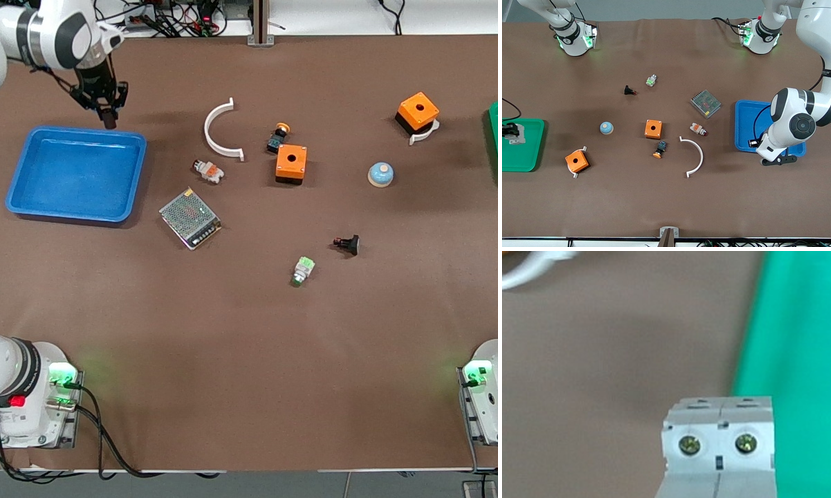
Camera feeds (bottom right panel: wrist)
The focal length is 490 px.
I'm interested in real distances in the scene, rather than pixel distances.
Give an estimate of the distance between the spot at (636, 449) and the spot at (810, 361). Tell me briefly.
Estimated: 15.8 centimetres.
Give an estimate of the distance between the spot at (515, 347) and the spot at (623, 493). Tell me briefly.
Estimated: 14.7 centimetres.
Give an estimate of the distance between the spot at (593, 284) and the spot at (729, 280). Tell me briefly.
Estimated: 10.2 centimetres.
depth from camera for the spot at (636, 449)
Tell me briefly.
About 41.0 centimetres from the camera.
